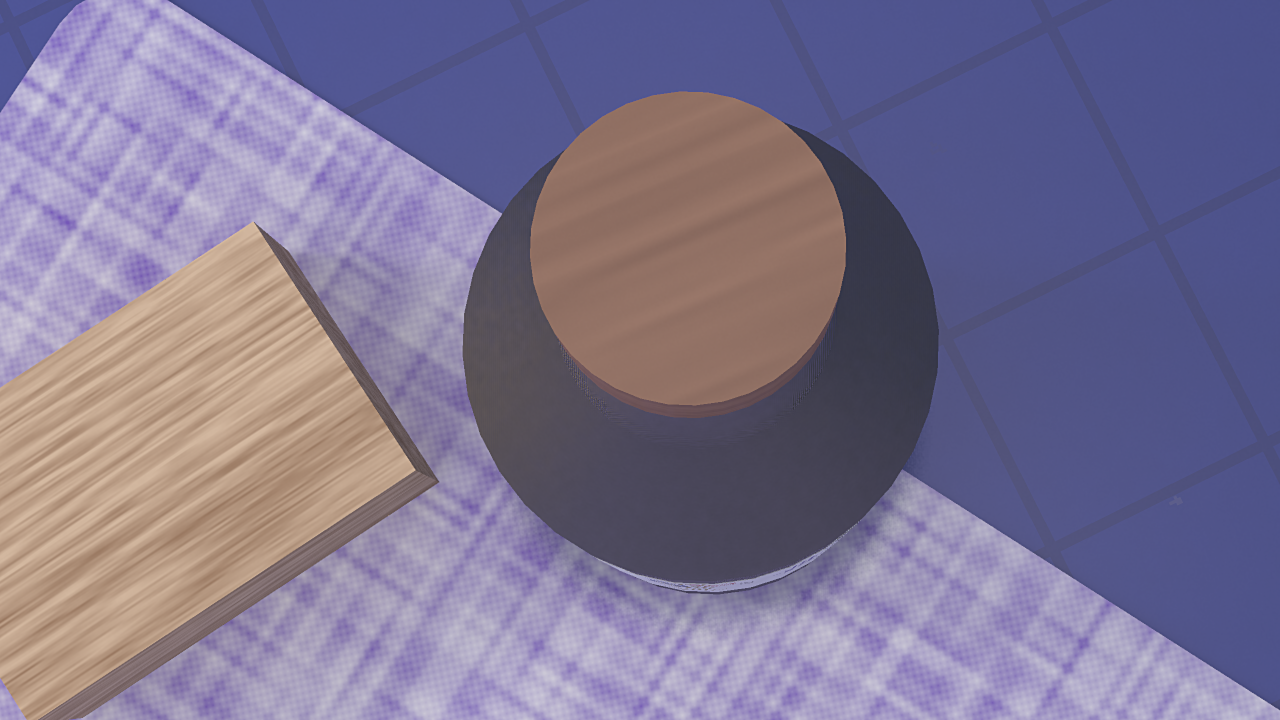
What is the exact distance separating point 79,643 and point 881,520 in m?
0.14

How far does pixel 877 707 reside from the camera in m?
0.51

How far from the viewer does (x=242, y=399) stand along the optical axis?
47.7 centimetres

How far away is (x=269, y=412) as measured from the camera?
47.7 centimetres

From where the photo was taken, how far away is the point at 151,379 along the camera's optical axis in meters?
0.48

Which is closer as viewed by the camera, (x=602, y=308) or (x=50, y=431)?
(x=602, y=308)

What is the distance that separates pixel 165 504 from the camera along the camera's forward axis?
18.73 inches

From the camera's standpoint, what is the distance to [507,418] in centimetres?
36.3

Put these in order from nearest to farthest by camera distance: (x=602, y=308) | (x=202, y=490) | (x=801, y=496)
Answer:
1. (x=602, y=308)
2. (x=801, y=496)
3. (x=202, y=490)

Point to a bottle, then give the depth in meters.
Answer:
(700, 343), 0.282 meters

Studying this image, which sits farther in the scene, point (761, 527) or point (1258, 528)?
point (1258, 528)

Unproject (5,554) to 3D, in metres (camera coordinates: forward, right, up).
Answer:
(0.476, -0.101, -0.031)

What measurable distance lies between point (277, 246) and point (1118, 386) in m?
0.14

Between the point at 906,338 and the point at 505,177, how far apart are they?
0.17 meters

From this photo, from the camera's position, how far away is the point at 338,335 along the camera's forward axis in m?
0.50

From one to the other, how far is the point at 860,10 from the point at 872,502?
0.17 meters

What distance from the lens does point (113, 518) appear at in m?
0.48

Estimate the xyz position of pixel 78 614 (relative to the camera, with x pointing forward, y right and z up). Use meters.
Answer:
(0.475, -0.089, -0.040)
